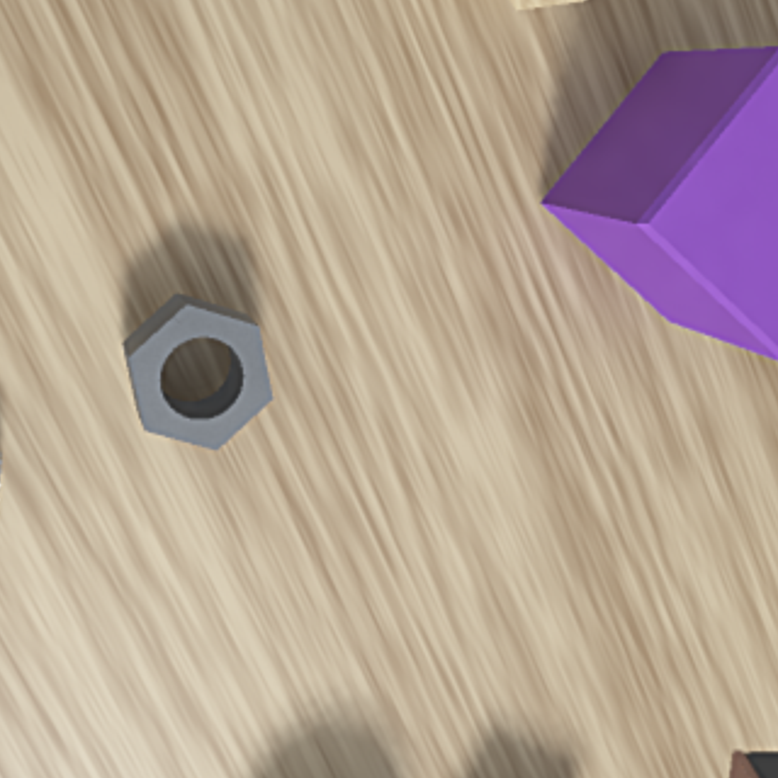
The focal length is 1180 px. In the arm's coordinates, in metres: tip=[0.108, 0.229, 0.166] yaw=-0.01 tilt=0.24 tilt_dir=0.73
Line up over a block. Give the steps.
Block: pixel (733, 195)
Spot straight below the gripper: (161, 418)
Offset right in the image ≈ 0.101 m
Offset up in the image ≈ 0.043 m
Image right, in the arm's axes = (cos(yaw), sin(yaw)) = (cos(-0.01), sin(-0.01)) = (1.000, -0.010)
Image up, in the arm's axes = (-sin(yaw), cos(yaw)) = (0.010, 1.000)
Move = offset right × image right + offset up × image up = 0.101 × (1.000, -0.010) + 0.043 × (0.010, 1.000) = (0.101, 0.042) m
Target = tip + move = (0.108, 0.229) + (0.101, 0.042) = (0.209, 0.271) m
Distance to move = √(0.101² + 0.042²) = 0.109 m
Lined up before moving (within 0.02 m)? 0.109 ≥ 0.02, so no
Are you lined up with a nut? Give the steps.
Nut: pixel (217, 407)
Spot straight below the gripper: (161, 418)
Offset right in the image ≈ 0.012 m
Offset up in the image ≈ 0.000 m
Image right, in the arm's axes = (cos(yaw), sin(yaw)) = (cos(-0.01), sin(-0.01)) = (1.000, -0.010)
Image up, in the arm's axes = (-sin(yaw), cos(yaw)) = (0.010, 1.000)
Move = offset right × image right + offset up × image up = 0.012 × (1.000, -0.010) + 0.000 × (0.010, 1.000) = (0.012, 0.000) m
Target = tip + move = (0.108, 0.229) + (0.012, 0.000) = (0.120, 0.229) m
Distance to move = √(0.012² + 0.000²) = 0.012 m
Lined up (within 0.02 m)? 0.012 < 0.02, so yes
